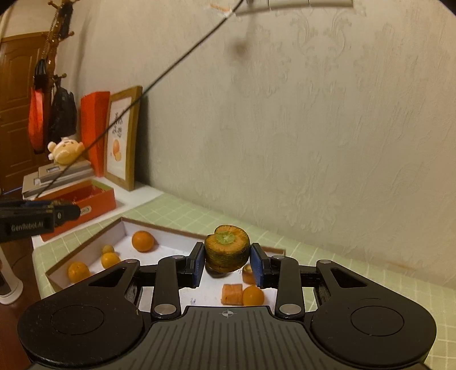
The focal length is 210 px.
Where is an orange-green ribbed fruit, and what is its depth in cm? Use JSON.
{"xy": [227, 247], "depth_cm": 13.5}
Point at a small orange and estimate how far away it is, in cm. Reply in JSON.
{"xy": [253, 295], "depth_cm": 25.8}
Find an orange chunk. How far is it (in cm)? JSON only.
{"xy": [231, 294], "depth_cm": 26.6}
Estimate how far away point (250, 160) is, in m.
0.464
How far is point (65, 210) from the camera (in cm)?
18.4
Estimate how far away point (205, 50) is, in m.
0.438
